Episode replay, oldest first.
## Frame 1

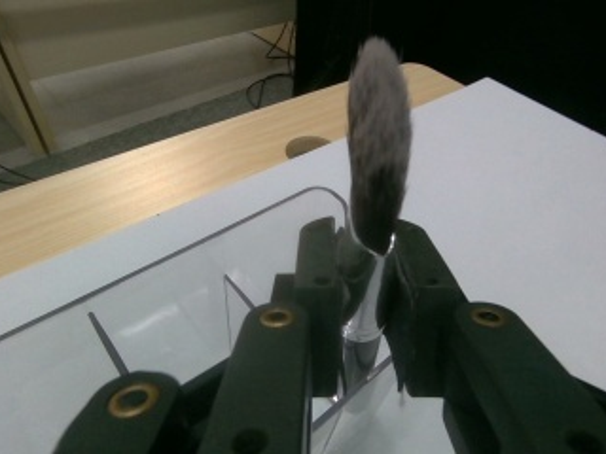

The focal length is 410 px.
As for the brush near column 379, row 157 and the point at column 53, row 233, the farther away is the point at column 53, row 233.
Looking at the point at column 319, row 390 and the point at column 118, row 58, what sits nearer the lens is the point at column 319, row 390.
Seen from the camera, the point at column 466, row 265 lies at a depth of 10 inches.
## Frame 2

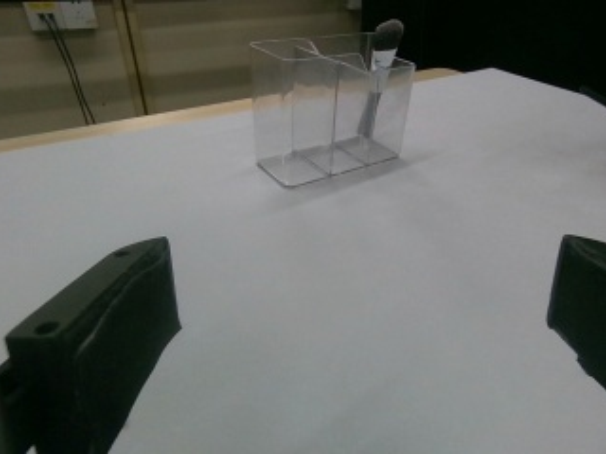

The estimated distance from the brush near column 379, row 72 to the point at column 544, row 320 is 8 inches.
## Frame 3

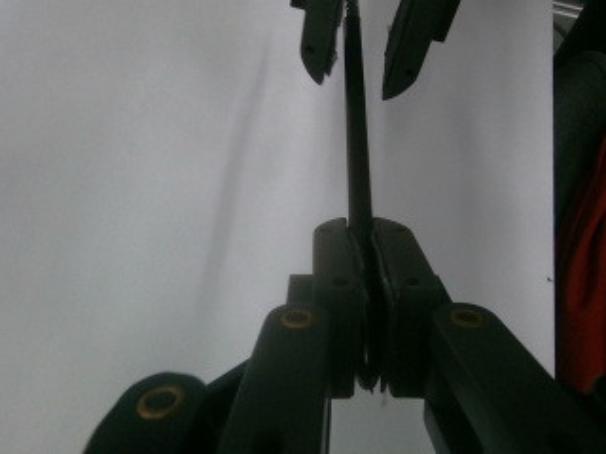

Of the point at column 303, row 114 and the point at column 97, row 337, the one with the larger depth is the point at column 303, row 114.
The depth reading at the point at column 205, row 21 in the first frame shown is 55 inches.
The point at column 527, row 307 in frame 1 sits 10 inches from the camera.
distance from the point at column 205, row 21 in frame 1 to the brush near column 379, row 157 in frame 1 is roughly 61 inches
